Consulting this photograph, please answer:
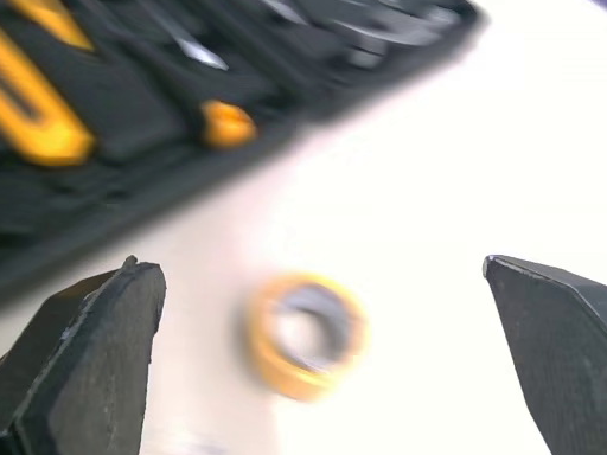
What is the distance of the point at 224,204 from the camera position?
211 mm

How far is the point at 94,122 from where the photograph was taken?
19.8 cm

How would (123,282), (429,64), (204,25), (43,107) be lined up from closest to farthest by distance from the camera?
(123,282) → (43,107) → (204,25) → (429,64)

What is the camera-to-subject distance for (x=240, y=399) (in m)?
0.162

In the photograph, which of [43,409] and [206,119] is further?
[206,119]

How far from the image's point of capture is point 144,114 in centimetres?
20.9

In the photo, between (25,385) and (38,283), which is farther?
(38,283)

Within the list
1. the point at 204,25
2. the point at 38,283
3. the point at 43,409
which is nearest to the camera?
the point at 43,409

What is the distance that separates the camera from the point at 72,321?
67mm

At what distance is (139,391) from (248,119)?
162 millimetres

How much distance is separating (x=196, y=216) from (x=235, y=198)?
2.1 cm

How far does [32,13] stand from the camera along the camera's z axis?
0.229 metres

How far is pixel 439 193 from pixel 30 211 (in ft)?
0.639

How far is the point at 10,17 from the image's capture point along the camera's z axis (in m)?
0.223

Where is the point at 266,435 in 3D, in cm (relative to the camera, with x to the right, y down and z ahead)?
(-1.3, 7.1, 15.8)

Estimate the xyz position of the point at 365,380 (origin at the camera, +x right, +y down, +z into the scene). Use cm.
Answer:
(2.4, 5.9, 17.8)

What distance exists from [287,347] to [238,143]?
95 millimetres

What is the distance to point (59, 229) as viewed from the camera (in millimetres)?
169

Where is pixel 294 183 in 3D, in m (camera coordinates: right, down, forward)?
(-0.005, -0.022, 0.229)

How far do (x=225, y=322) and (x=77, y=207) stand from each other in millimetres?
72

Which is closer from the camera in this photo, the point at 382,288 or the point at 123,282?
the point at 123,282

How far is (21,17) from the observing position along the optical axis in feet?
0.739

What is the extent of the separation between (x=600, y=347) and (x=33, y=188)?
0.185 meters
